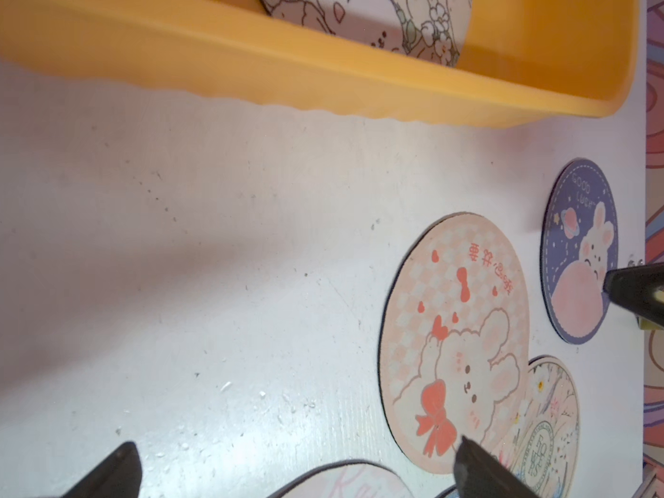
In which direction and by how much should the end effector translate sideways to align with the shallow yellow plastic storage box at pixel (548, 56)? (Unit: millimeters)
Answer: right by 178
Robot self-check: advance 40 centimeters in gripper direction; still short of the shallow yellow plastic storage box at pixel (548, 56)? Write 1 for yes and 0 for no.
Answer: 0
